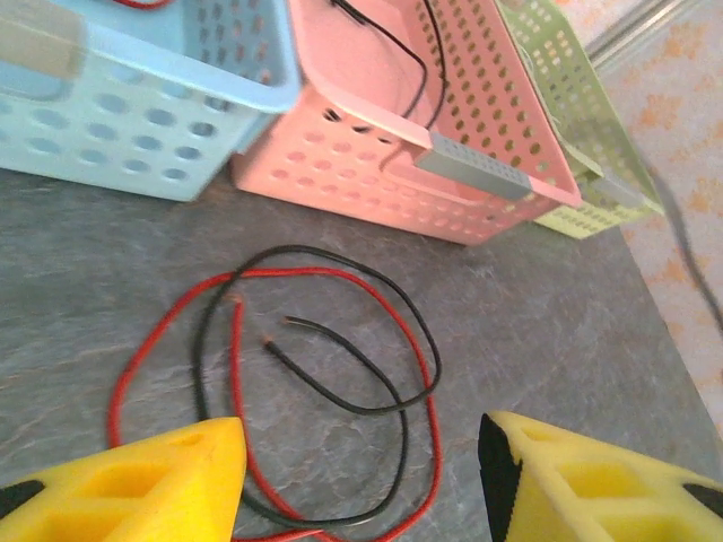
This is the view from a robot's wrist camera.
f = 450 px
gripper nearer the green basket at column 613, row 180 vs the pale blue perforated plastic basket at column 159, row 96: pale blue perforated plastic basket
gripper lateral delta to the pink basket at column 342, row 153 (centimeters; positive means right): -0.9
gripper approach offset of the pink basket at column 342, row 153 (centimeters): 13.6
